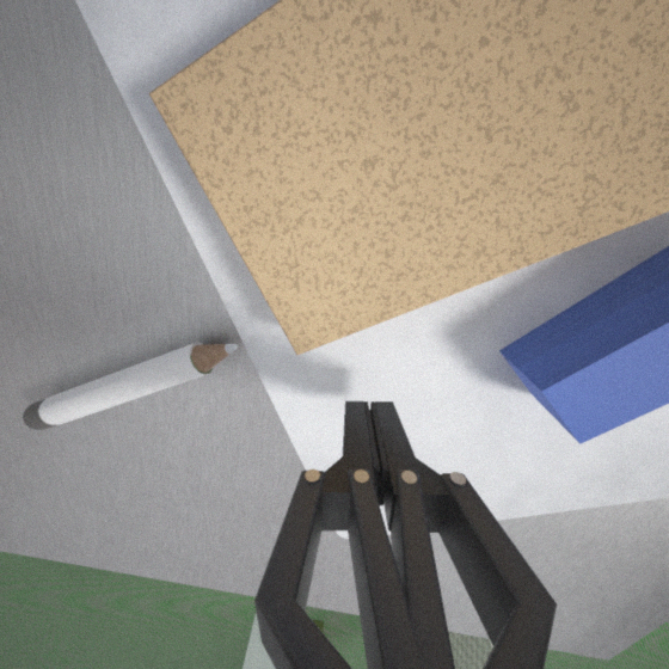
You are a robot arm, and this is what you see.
measured distance the marker seen at column 127, row 385 to pixel column 97, row 570 ... 243.5 cm
the block seen at column 602, row 354 camera distance ... 9.7 cm
depth to the box seen at column 422, row 145 ... 8.1 cm
the marker seen at column 127, row 385 depth estimate ... 13.4 cm
